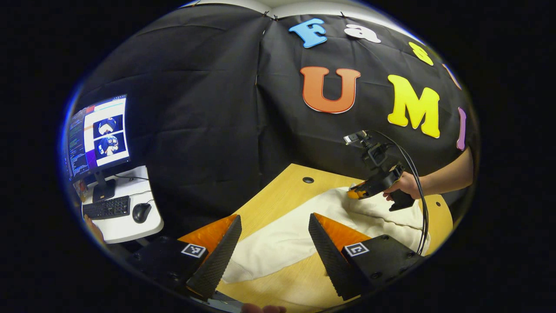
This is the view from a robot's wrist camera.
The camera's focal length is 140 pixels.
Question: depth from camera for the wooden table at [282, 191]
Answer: 0.478 m.

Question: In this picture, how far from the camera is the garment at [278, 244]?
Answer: 0.263 m.

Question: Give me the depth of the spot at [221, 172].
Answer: 0.723 m.

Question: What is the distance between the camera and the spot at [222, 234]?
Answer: 0.095 m.

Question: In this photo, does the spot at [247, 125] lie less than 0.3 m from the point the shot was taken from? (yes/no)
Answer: No.

